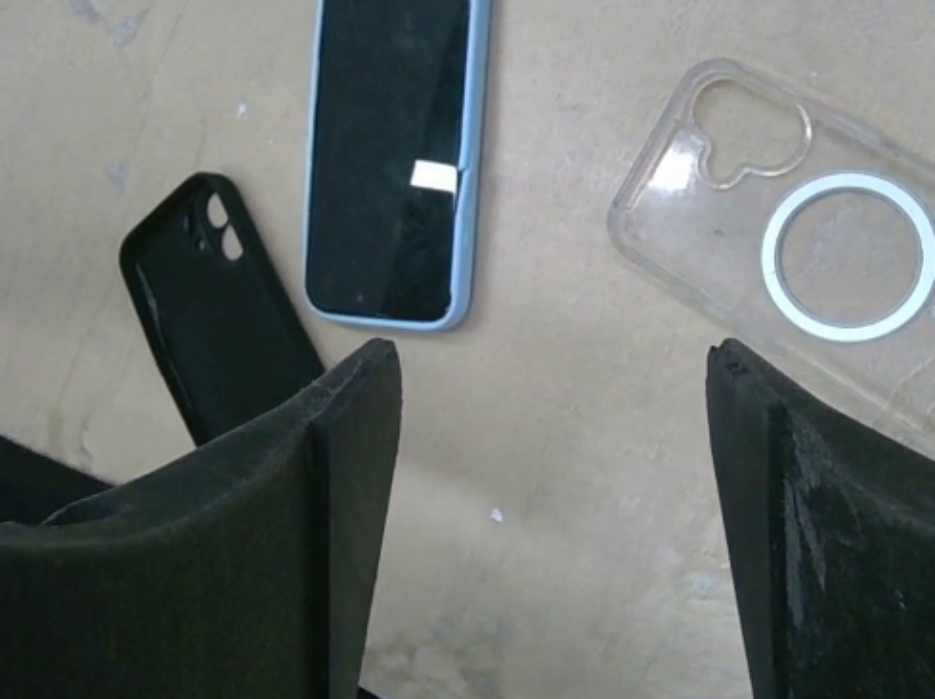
hmm, the black phone case at 228,338... left of my hand or right?
left
